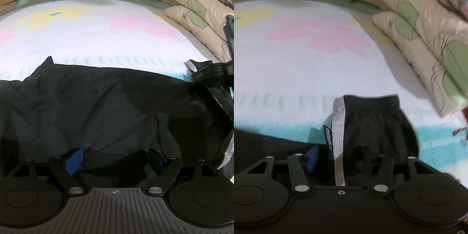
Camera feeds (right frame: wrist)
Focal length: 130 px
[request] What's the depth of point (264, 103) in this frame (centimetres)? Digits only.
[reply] 14.7
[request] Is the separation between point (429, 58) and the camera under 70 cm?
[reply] Yep.
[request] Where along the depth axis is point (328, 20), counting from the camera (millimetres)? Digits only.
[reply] 334
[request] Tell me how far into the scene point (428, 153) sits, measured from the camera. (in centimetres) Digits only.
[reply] 20.4
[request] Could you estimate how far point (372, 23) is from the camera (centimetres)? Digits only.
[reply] 43.4
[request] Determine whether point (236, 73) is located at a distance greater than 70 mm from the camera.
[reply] Yep.
